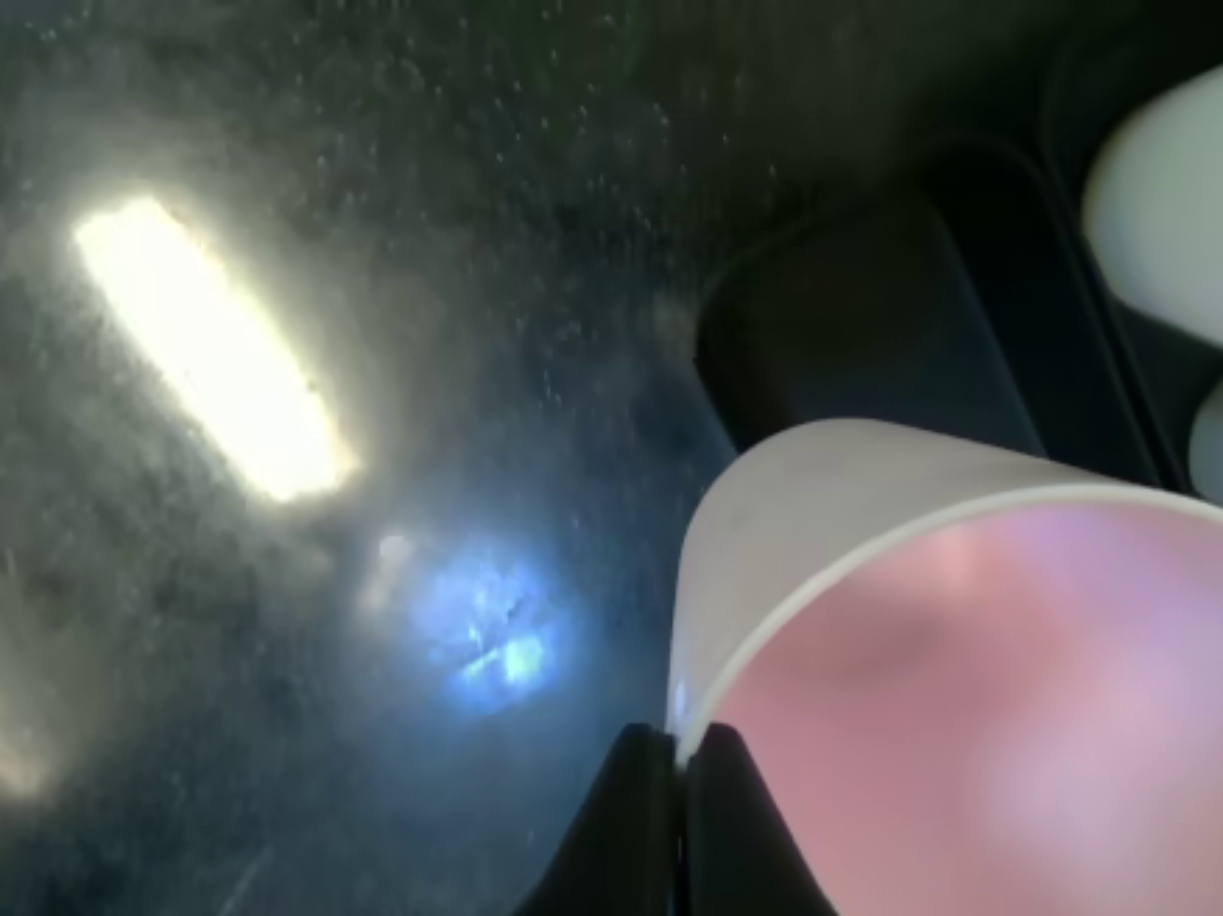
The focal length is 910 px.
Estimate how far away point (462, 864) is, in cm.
28.2
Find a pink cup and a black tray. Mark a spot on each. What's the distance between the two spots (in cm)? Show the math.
Pink cup: at (1048, 682), depth ≈ 12.6 cm
Black tray: at (911, 316), depth ≈ 23.7 cm
Gap in the image plane ≈ 7.6 cm
Depth gap = 23.7 - 12.6 = 11.1 cm
Total distance = √(gap in the image plane² + depth gap²) = √(7.6² + 11.1²) = 13.5 cm
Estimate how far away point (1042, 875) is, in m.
0.117
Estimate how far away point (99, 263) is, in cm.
22.2
